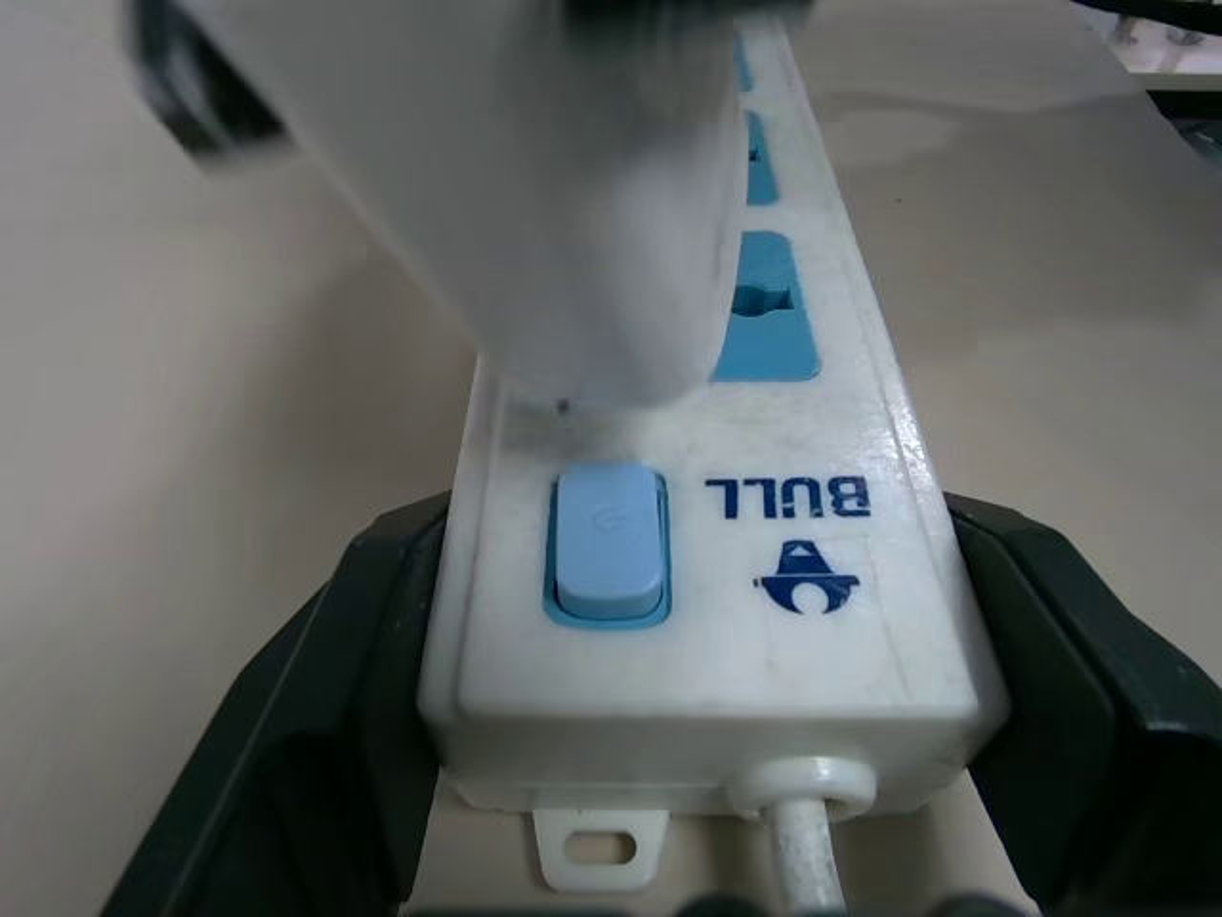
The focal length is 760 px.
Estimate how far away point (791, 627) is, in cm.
7.5
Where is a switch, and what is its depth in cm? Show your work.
Pixel: (608, 545)
Opposite edges: (554, 541), (663, 541)
Span in the image = 663 - 554 = 109 px
Real span ≈ 1.1 cm
Distance = focal length * real span / span in the image = 760 * 1.1 / 109 = 7.7 cm
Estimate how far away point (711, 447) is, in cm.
8.9
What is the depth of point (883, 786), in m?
0.081
